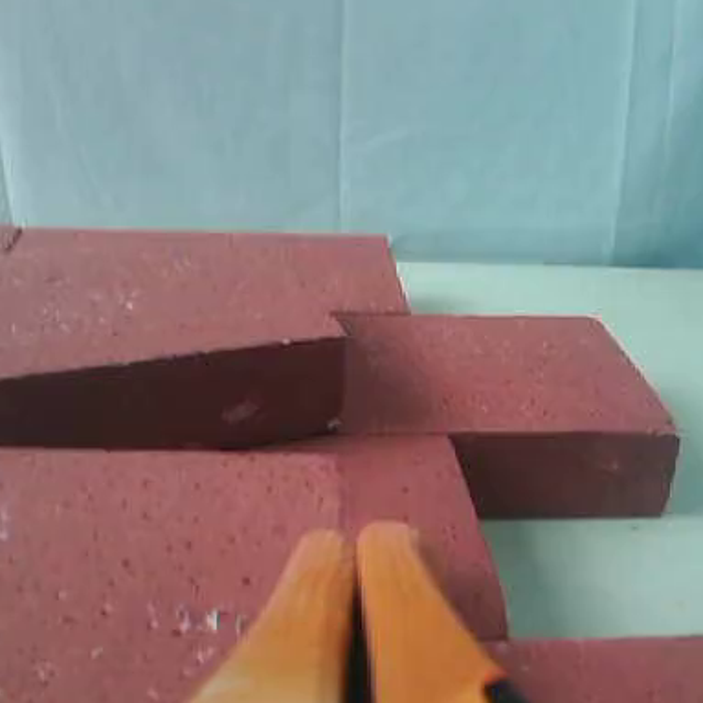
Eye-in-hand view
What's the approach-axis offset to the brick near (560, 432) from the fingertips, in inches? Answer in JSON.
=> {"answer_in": 10.9}
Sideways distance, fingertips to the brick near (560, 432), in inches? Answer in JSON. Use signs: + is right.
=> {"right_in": 3.7}
